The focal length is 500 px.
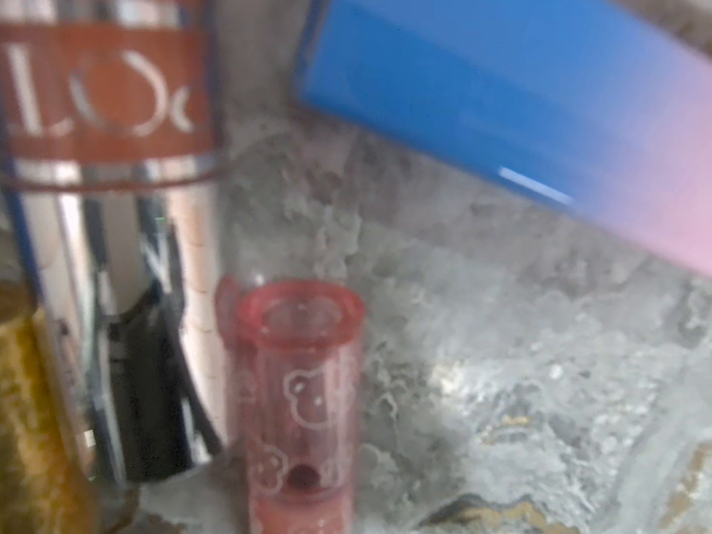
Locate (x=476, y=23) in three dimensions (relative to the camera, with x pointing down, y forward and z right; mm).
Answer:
(-21, 50, 11)

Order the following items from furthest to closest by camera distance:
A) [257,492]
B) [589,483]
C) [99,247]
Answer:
1. [589,483]
2. [257,492]
3. [99,247]

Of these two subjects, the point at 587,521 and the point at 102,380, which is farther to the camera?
the point at 587,521

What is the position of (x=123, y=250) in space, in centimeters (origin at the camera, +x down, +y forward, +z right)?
(-0.1, 5.1, -2.4)

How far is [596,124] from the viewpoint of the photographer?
55 mm

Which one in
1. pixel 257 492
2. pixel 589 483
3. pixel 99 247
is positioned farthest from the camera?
pixel 589 483

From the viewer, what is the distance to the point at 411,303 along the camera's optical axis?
7.9 centimetres

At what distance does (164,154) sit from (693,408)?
0.106m

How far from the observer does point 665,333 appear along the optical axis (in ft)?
0.300

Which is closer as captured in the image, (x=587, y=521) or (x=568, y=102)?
(x=568, y=102)

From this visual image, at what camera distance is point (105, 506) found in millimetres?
82

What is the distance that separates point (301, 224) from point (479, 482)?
0.060m

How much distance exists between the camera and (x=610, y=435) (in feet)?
0.320

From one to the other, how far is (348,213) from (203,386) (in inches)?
1.17

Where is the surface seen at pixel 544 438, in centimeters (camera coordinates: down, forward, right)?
(3.1, 9.5, 3.6)

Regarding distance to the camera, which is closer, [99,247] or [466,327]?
[99,247]

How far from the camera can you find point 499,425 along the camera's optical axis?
0.092m

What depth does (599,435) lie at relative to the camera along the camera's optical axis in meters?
0.097

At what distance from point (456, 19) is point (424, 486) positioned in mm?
75

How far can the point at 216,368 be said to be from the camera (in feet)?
0.201

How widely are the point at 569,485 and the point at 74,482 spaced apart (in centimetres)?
9.0

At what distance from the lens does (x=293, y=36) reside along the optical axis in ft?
0.210
